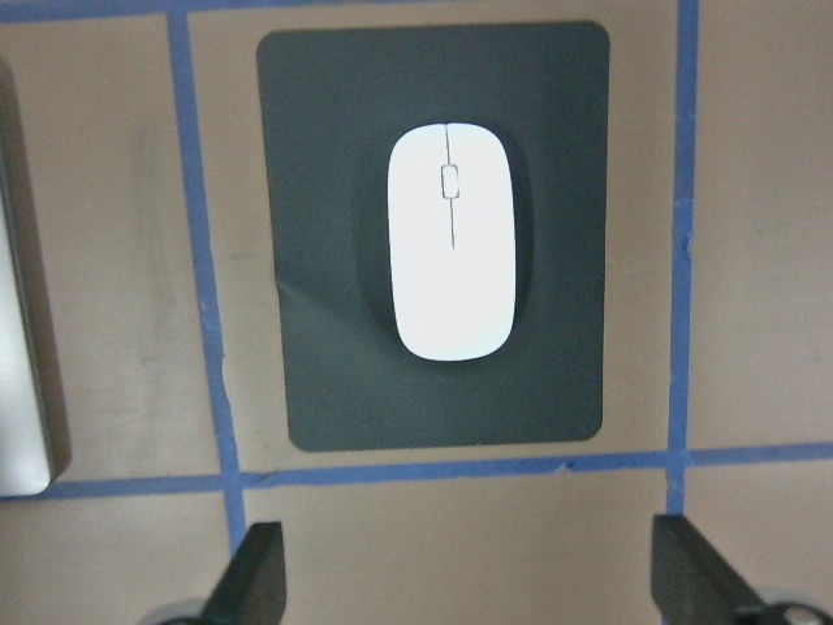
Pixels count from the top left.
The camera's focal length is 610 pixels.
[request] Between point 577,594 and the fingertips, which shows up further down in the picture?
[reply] point 577,594
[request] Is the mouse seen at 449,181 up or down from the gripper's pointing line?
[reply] up
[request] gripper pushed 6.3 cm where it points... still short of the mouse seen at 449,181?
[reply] yes
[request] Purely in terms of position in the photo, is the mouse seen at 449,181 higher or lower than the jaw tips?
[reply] higher
